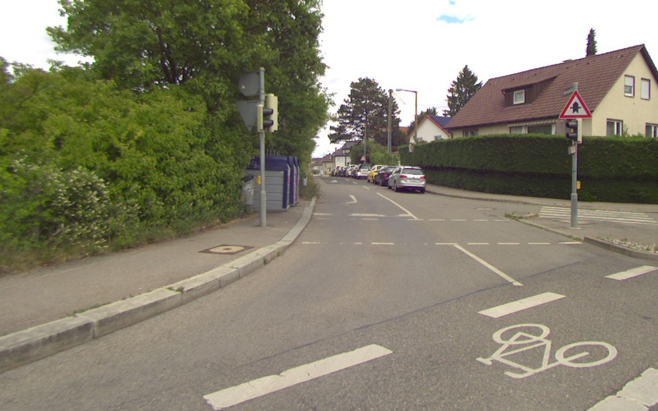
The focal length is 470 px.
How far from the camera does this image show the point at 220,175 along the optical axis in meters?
11.3

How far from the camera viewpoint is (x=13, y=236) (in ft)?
20.7

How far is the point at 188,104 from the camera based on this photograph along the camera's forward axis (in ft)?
34.4

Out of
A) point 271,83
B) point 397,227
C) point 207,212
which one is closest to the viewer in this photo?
point 207,212

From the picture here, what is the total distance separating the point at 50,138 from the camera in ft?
27.5

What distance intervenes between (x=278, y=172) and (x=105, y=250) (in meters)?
7.32

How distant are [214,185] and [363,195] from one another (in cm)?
1160

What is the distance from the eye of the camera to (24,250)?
6.56 meters

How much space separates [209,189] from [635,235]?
9.91m

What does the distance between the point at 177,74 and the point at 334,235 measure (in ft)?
20.2

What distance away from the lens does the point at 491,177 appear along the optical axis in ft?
80.1

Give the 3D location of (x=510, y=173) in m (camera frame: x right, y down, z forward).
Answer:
(9.34, -1.57, 23.39)

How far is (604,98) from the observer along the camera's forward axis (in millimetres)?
27161

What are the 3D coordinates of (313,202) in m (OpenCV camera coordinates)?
(-0.53, -0.11, 16.69)

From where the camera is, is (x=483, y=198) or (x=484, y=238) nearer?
(x=484, y=238)

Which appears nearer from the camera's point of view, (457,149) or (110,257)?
(110,257)

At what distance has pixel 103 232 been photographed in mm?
7677

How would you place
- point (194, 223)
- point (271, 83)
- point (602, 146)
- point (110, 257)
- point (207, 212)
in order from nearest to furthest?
point (110, 257) < point (194, 223) < point (207, 212) < point (271, 83) < point (602, 146)

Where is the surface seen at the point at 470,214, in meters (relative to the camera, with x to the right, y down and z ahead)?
(4.63, 0.29, 14.96)

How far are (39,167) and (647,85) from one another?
34.5 meters

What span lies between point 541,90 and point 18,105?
104 feet

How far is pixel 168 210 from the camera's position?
9436mm

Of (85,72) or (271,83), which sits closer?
(85,72)
